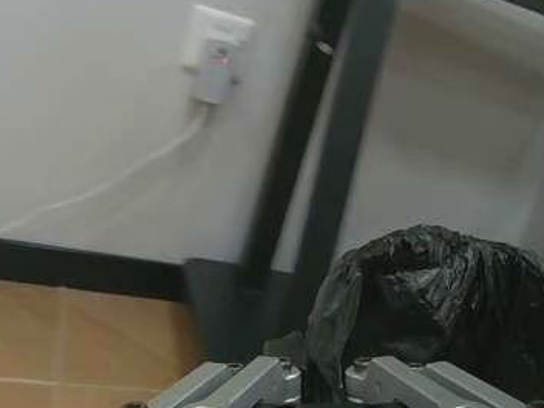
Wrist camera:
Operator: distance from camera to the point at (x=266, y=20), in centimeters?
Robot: 84.1 centimeters
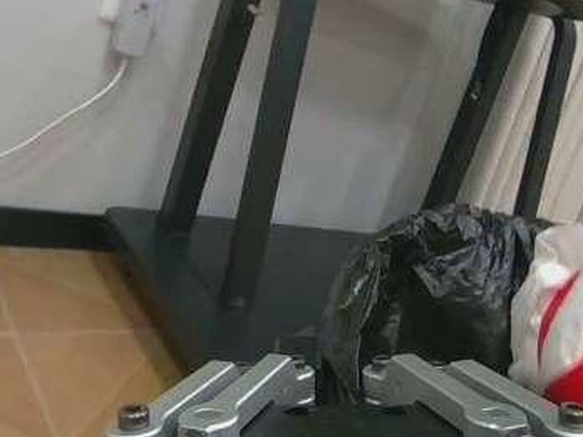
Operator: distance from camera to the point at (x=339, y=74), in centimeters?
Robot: 116.0 centimeters
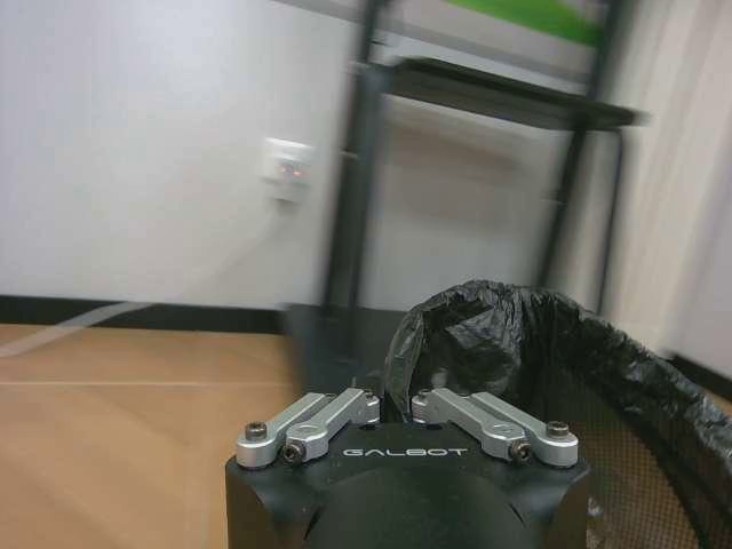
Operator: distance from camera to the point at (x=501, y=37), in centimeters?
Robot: 101.6 centimeters
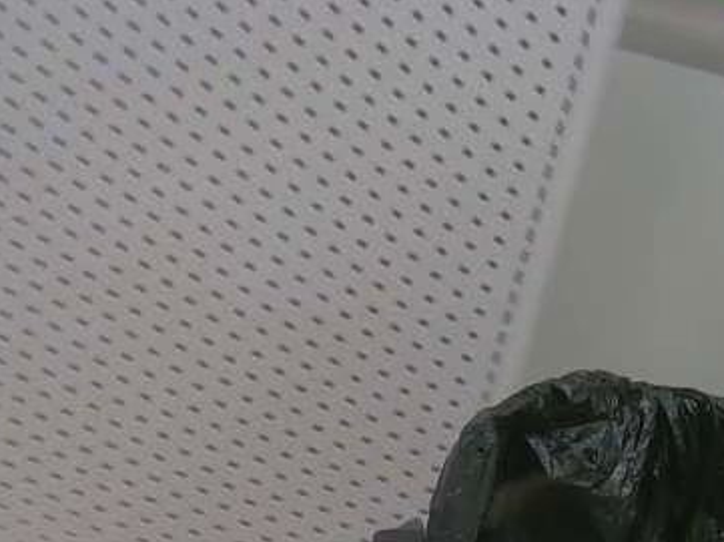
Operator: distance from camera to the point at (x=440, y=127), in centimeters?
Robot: 49.7 centimeters
